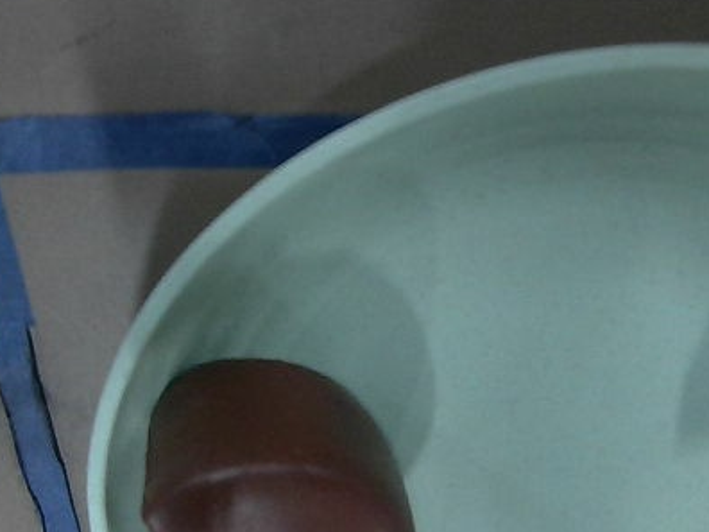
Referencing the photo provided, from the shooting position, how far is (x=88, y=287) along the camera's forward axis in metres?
0.17

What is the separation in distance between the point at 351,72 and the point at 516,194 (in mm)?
37

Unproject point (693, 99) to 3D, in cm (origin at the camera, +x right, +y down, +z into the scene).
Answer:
(5.3, -2.6, 13.1)

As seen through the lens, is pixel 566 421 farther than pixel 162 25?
Yes

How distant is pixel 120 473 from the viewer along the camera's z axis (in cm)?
15.7

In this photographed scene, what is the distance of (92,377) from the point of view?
176mm

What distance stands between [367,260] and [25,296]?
0.07 meters

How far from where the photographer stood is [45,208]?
0.519 feet

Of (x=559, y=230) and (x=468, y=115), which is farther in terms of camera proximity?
(x=559, y=230)

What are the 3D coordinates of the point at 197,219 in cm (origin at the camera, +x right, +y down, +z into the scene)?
(-3.0, -0.9, 16.0)

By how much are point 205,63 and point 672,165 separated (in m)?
0.08

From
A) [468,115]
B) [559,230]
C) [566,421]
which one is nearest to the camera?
[468,115]

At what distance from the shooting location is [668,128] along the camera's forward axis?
140 mm

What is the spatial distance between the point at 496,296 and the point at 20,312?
95mm

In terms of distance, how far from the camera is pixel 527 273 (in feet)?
0.53

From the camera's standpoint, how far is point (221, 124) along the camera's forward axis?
15.1cm

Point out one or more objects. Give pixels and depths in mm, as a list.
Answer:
- bun [281, 511]: 139 mm

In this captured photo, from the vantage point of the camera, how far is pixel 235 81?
0.15m
